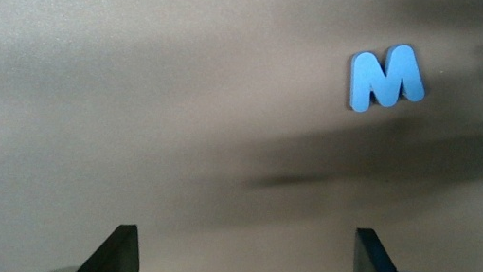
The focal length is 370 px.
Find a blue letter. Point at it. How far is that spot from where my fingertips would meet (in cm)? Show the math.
Where the fingertips would meet: pixel (247, 246), depth ≈ 16.4 cm
Blue letter: pixel (402, 75), depth ≈ 19.2 cm
Ahead = object depth - fingertip depth = 19.2 - 16.4 = 2.8 cm
Right of the fingertips ≈ 8.0 cm
Down from the fingertips ≈ -7.9 cm
Straight-line distance = √(ahead² + right² + down²) = √(2.8² + 8.0² + (-7.9)²) = 11.6 cm
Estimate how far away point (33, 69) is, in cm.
19.5
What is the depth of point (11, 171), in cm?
21.2
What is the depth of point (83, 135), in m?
0.21
